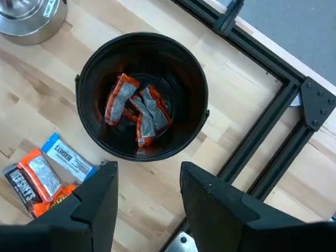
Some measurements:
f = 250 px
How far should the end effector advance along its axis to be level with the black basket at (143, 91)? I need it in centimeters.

The black basket at (143, 91): 27.7 cm.

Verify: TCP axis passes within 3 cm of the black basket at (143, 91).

Yep

